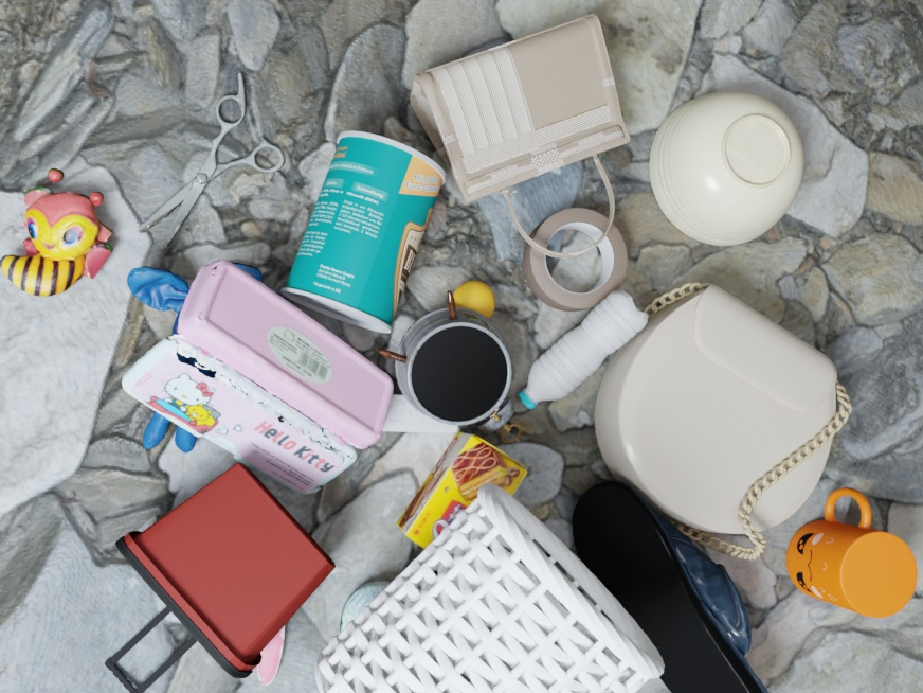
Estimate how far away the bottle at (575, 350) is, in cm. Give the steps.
Edges: (522, 403), (634, 303)
Actual size ≈ 13.8 cm
Size in pixels = √((634 - 522)² + (403 - 303)²) = 150 px
Focal length ≈ 970 px
Distance = focal length · actual size / size in pixels = 970 · 13.8 / 150 = 89.2 cm
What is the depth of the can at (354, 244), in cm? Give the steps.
Edges: (397, 141), (333, 317)
Actual size ≈ 16.1 cm
Size in pixels = √((397 - 333)² + (317 - 141)²) = 187 px
Distance = focal length · actual size / size in pixels = 970 · 16.1 / 187 = 83.5 cm
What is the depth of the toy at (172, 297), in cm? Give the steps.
Edges: (182, 278), (183, 452)
Actual size ≈ 14.8 cm
Size in pixels = √((183 - 182)² + (452 - 278)²) = 174 px
Distance = focal length · actual size / size in pixels = 970 · 14.8 / 174 = 82.5 cm
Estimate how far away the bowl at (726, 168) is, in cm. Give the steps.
Edges: (648, 168), (804, 168)
Actual size ≈ 14.7 cm
Size in pixels = 804 - 648 = 156 px
Distance = focal length · actual size / size in pixels = 970 · 14.7 / 156 = 91.4 cm
